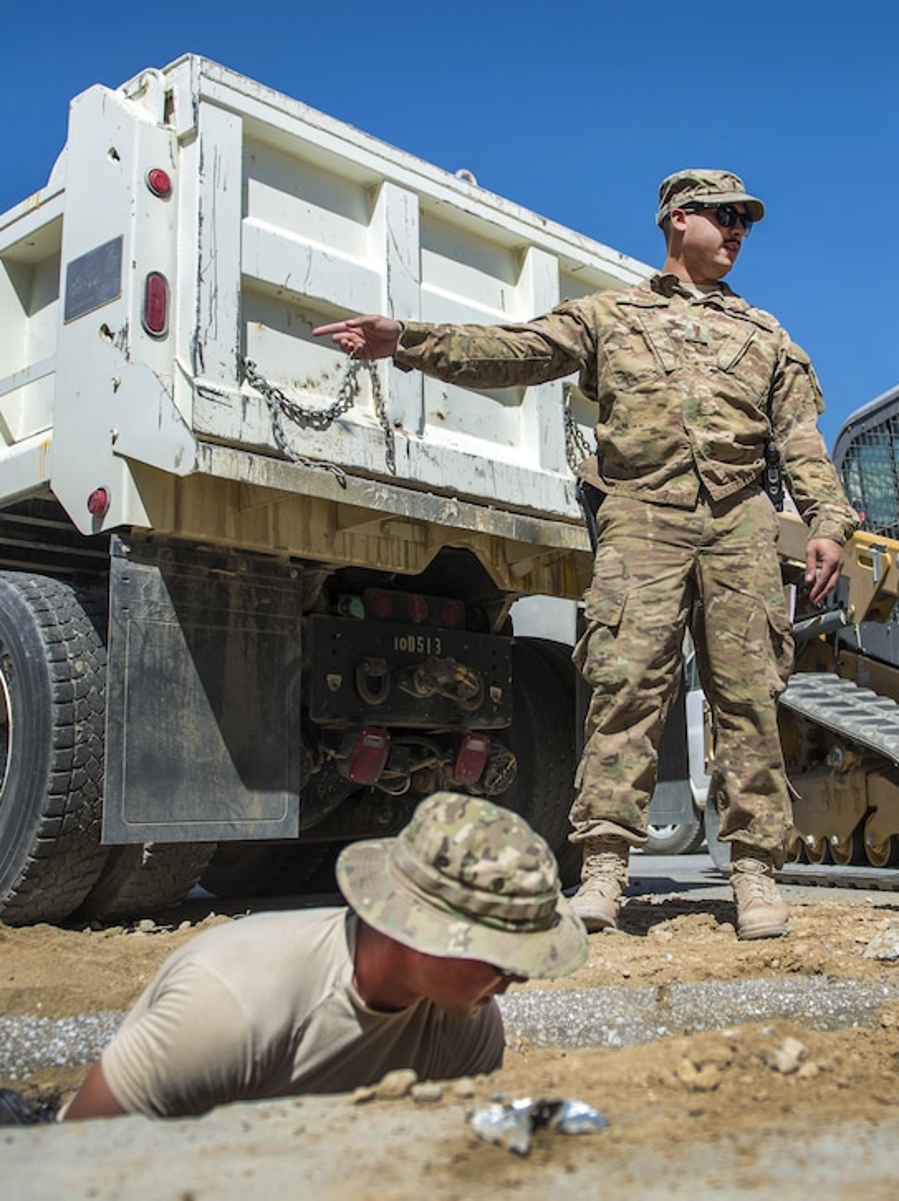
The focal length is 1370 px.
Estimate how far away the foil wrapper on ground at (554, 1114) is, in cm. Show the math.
Endpoints: (474, 1133), (604, 1115)
Physical span ≈ 16.9 cm
Span in pixels = √((604 − 474)² + (1133 − 1115)²) = 131 px
Depth = focal length × physical span ÷ span in pixels = 1370 × 16.9 ÷ 131 = 176.7 cm
